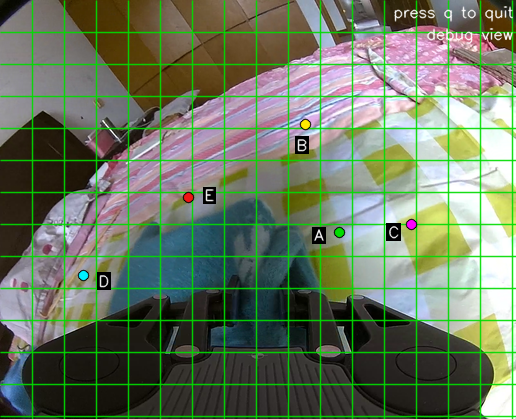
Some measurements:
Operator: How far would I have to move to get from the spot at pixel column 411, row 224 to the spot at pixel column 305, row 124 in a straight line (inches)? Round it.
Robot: 11
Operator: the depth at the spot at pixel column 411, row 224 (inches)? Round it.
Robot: 7
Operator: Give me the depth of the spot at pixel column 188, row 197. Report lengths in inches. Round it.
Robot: 16
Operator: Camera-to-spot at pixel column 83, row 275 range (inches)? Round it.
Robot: 19
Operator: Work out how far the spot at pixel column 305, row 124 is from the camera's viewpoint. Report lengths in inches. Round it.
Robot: 16
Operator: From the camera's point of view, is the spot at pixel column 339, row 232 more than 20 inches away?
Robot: no
